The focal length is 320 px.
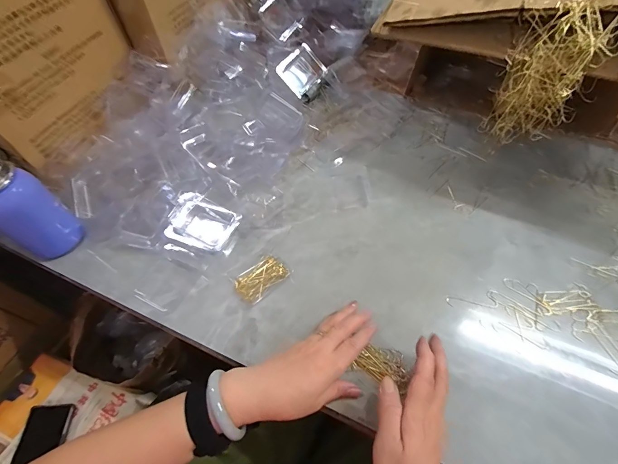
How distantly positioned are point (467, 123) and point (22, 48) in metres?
0.739

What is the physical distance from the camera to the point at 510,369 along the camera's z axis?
37.6 cm

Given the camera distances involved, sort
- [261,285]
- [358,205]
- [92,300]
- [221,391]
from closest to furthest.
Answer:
[221,391] → [261,285] → [358,205] → [92,300]

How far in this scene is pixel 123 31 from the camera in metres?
0.582

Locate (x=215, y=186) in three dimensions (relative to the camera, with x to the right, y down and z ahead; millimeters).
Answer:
(-156, -77, 545)

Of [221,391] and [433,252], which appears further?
[433,252]

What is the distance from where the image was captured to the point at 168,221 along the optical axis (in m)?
0.490

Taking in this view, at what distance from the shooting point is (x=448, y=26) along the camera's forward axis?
0.465m

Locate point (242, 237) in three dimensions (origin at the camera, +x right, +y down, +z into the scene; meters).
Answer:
(-0.101, 0.009, 0.495)

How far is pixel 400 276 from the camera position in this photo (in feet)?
1.485

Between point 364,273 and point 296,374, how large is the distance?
0.175 m

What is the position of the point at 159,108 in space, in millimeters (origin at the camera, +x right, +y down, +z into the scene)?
(-280, -231, 610)

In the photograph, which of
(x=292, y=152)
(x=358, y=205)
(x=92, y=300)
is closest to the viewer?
(x=358, y=205)

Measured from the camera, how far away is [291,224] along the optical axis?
506 mm

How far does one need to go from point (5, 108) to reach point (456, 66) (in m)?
0.781

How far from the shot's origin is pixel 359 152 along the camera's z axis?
59.0 cm

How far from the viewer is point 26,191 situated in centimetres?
41.4

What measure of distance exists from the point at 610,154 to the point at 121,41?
899 millimetres

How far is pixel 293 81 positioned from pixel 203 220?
14.55 inches

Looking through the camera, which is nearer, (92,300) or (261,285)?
(261,285)

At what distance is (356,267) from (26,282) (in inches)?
42.60

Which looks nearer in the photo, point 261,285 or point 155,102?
point 261,285

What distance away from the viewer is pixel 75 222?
0.480 m
